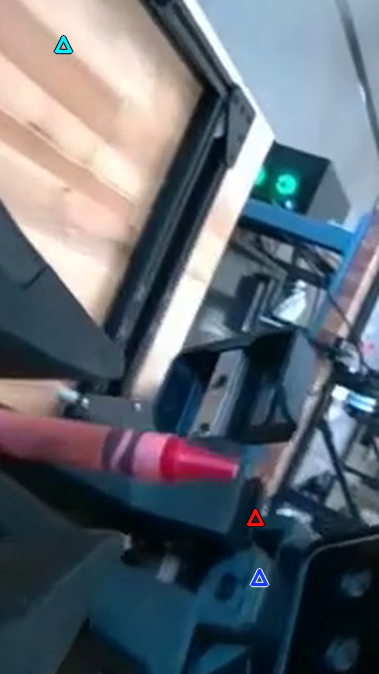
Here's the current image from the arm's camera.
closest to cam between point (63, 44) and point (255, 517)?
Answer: Point (255, 517)
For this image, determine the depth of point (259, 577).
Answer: About 158 millimeters
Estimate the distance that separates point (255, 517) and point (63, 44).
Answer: About 378 millimeters
